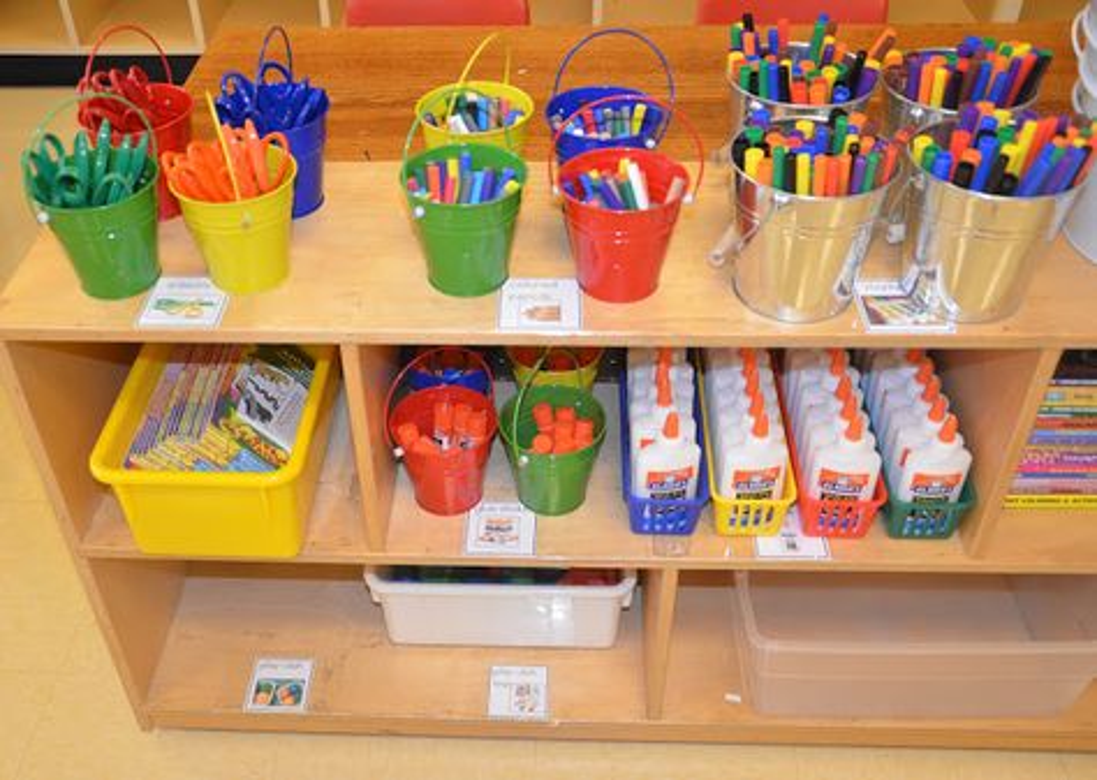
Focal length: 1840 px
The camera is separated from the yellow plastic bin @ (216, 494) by 1.8 metres.
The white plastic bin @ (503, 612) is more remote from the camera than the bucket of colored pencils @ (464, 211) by 0.5 metres.
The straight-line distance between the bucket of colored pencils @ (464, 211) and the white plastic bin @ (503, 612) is 0.6 metres.
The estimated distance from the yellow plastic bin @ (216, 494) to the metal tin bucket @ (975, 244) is 0.8 metres.
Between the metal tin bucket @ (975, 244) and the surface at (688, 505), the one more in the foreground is the metal tin bucket @ (975, 244).
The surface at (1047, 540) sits 1.9 metres from the camera.
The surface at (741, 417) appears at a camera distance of 1.9 metres.
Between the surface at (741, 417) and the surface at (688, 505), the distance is 0.1 metres.
